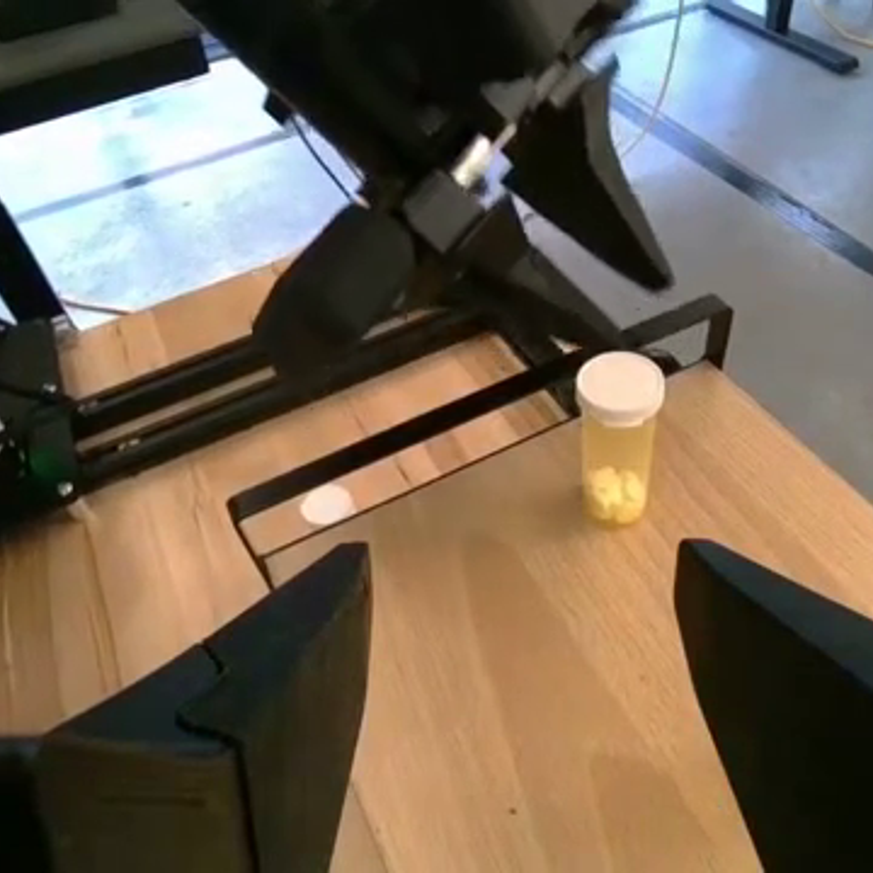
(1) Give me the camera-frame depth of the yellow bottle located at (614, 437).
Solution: Looking through the camera, the yellow bottle located at (614, 437) is about 24.6 centimetres away.
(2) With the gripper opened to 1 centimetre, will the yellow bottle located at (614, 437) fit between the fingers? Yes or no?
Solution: No.
